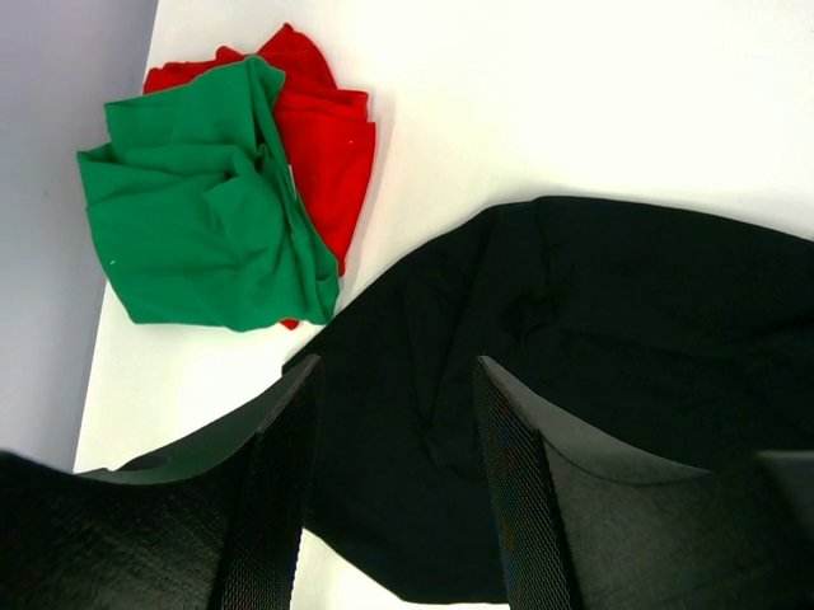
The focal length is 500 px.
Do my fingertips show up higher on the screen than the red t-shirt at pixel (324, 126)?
no

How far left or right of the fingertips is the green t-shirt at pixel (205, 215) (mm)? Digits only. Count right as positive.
-163

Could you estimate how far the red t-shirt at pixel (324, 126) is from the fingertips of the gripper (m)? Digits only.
0.307

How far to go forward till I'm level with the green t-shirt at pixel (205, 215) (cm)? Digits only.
24.4

